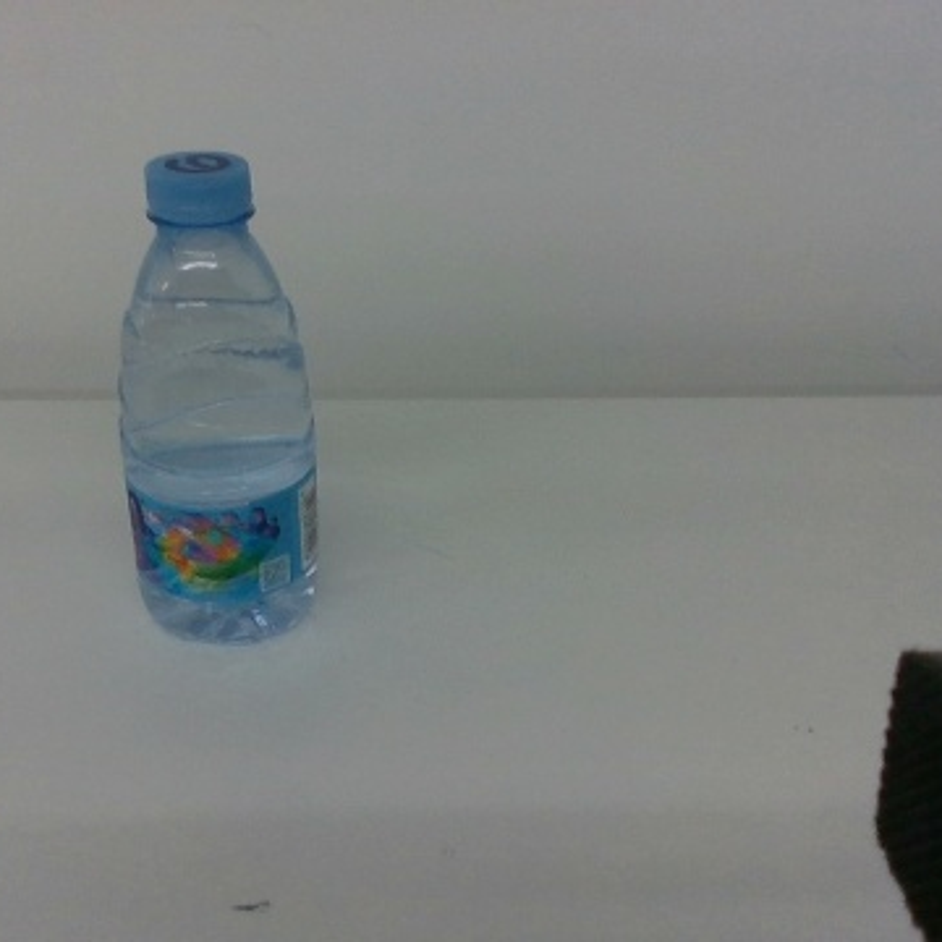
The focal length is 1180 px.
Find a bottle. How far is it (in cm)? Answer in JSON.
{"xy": [213, 383], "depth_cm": 36.3}
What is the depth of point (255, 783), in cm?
36.8
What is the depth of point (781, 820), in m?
0.36
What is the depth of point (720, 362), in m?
0.64
